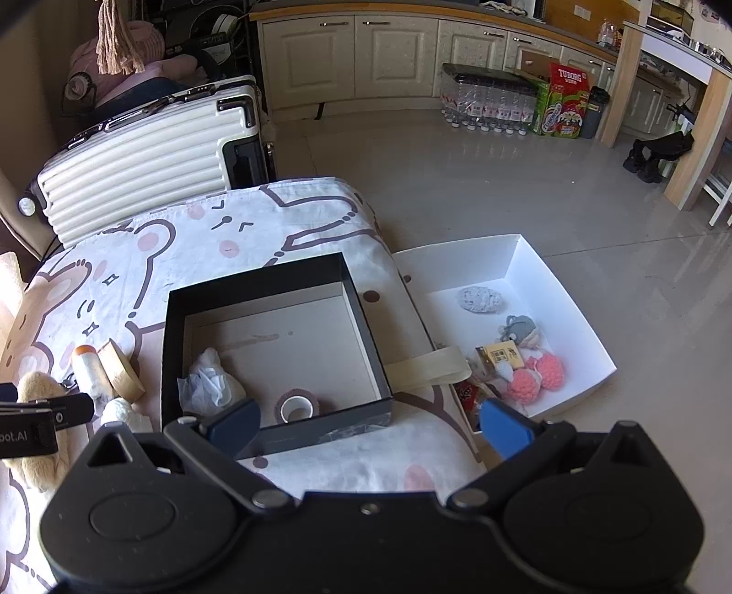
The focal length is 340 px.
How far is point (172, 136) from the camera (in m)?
0.449
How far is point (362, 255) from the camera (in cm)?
46.8
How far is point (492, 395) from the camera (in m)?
0.415
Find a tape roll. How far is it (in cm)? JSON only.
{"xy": [120, 374], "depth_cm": 29.5}
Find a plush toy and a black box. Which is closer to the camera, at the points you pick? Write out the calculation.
Plush toy: at (519, 328), depth: about 56.3 cm
Black box: at (288, 326), depth: about 38.8 cm
Depths: 38.8 < 56.3
Closer to the camera: black box
